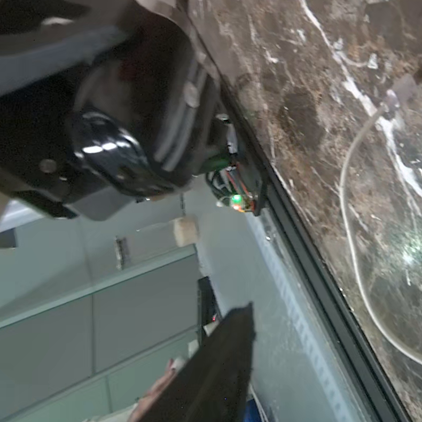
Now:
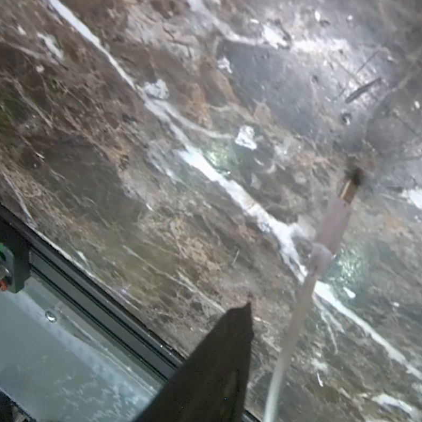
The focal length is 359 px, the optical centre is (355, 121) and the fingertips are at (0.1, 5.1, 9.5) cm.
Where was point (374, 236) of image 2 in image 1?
out of view
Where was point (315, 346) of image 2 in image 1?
[405, 237]
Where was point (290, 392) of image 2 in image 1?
[390, 299]
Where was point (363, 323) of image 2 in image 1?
out of view
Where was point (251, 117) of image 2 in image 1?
[376, 47]
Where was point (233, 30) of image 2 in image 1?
out of view
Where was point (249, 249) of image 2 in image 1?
[371, 148]
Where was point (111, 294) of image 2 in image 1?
[300, 214]
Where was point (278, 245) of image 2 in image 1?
[385, 140]
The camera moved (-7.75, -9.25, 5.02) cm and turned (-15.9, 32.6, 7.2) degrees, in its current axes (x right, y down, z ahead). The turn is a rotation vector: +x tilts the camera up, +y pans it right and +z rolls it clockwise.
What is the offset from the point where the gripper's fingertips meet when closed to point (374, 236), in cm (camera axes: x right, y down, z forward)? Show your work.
Same point in image 1: out of view, so can't triangulate
Depth by eye ≈ 12.7 cm
Right of the camera ≈ 0.7 cm
Down from the camera ≈ 3.8 cm
From the fingertips = (right, down, depth) - fingertips = (0.7, 3.8, 12.7) - (0.1, 5.1, 9.5) = (0.6, -1.3, 3.2) cm
Would the fingertips close on that exact spot? no
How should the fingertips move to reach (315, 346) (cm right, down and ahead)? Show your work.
Same point in image 1: (405, 237)
Lens distortion: small
Without the rotation = (405, 237) rotated by (15.9, -32.6, -7.2) degrees = (201, 142)
Parallax in y = 142 - 346 = -204 px
Pixels from centre = 142 - 121 = 21 px
Depth = (focal length * move down - pixels from centre * move ahead) / parallax = (359 * (-9.25) - 21 * 5.02) / (-204) = (-3320.75 - 105.42) / (-204) = -3426.17 / (-204) = 16.8 cm
Right of the camera ≈ -1.9 cm
Down from the camera ≈ 9.8 cm
From the fingertips = (right, down, depth) - fingertips = (-1.9, 9.8, 16.8) - (0.1, 5.1, 9.5) = (-2.0, 4.7, 7.3) cm
Would the fingertips close on that exact spot? no
